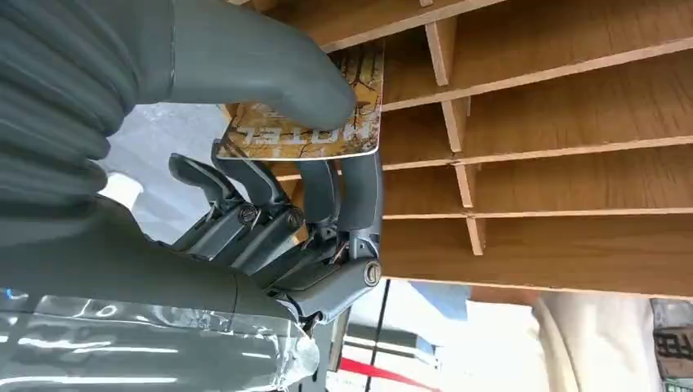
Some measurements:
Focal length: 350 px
how far away is the spot at pixel (467, 50) from the camera in this shot
I need it in cm. Roughly is fine. Reply in plain English.
=> I'd say 13 centimeters.
Please tell me the depth of the spot at pixel (612, 359) as seen from the camera. I need it in cm. Roughly is fine. Reply in plain English.
=> Around 54 centimeters.
At what distance from the camera does the spot at pixel (591, 137) appear (cm)? Roughly is fine. Reply in plain English.
=> About 12 centimeters.
Estimate depth: the spot at pixel (640, 238). I need it in cm. Roughly is fine. Reply in plain English.
=> Roughly 14 centimeters from the viewpoint.
For the log: distance between the spot at pixel (410, 130) and the spot at pixel (591, 137) (cm)? Roughly is fine. Reply in plain English.
=> Approximately 7 centimeters.
